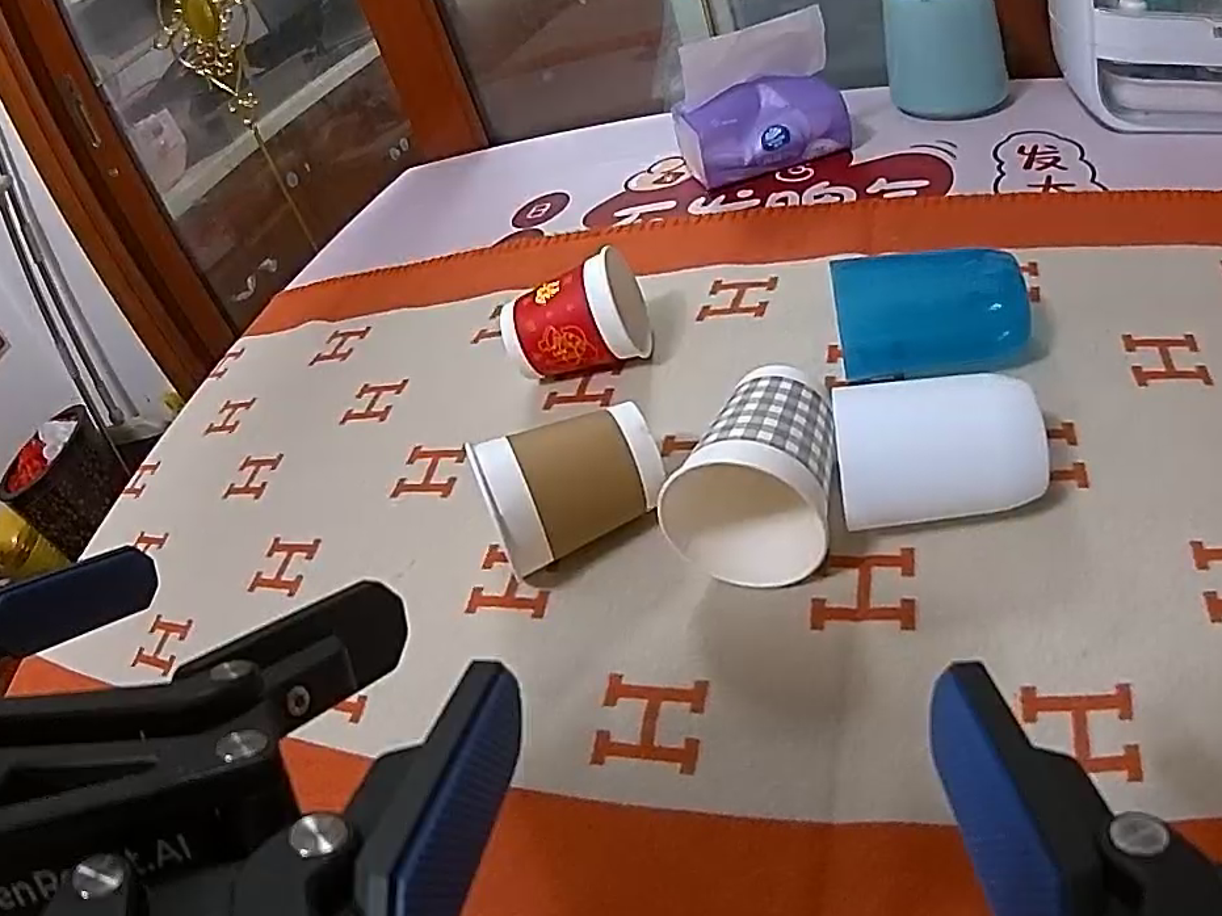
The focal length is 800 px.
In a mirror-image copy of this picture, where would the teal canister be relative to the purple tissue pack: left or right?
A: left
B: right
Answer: A
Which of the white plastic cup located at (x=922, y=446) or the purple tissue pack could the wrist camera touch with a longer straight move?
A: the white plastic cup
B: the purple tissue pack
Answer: B
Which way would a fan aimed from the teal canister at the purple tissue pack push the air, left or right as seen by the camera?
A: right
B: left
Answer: B
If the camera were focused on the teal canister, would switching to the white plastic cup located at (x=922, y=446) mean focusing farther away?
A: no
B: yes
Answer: A
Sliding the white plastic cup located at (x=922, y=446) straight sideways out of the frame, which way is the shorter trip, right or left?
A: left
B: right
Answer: B
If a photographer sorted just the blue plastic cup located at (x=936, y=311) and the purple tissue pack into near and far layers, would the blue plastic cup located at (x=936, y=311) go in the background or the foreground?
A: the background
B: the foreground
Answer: B
